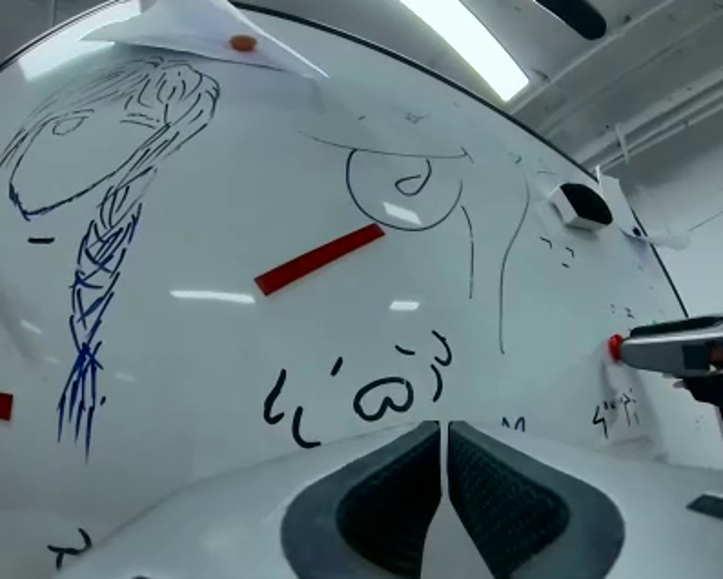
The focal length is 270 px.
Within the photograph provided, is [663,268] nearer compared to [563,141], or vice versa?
[663,268]

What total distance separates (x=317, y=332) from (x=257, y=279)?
0.124ft

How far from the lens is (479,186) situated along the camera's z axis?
9.41 inches

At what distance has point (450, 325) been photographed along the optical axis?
15.2 centimetres

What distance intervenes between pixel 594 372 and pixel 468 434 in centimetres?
17.4

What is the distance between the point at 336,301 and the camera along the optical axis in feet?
0.457

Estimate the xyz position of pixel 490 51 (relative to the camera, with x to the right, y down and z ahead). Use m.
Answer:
(0.595, -1.268, 1.058)

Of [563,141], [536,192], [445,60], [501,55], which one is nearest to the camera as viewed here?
[536,192]

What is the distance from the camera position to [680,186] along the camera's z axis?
1.138 meters

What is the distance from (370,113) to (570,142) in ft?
8.161

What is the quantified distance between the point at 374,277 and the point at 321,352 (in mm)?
51

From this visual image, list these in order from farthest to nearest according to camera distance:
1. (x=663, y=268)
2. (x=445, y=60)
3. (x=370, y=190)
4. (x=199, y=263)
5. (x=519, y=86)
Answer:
(x=445, y=60)
(x=519, y=86)
(x=663, y=268)
(x=370, y=190)
(x=199, y=263)

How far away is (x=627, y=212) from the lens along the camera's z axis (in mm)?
467

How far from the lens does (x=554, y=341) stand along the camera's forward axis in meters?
0.172

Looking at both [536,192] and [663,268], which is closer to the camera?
[536,192]

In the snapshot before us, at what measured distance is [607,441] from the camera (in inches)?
5.49

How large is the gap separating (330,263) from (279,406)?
0.245 feet

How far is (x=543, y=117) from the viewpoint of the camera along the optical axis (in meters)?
1.845

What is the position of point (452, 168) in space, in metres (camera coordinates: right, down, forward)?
(0.082, -0.117, 0.237)

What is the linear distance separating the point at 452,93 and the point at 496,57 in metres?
1.298

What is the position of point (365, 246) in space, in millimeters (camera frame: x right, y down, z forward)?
(2, -25, 161)

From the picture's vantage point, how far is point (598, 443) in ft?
0.449

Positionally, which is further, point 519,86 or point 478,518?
point 519,86
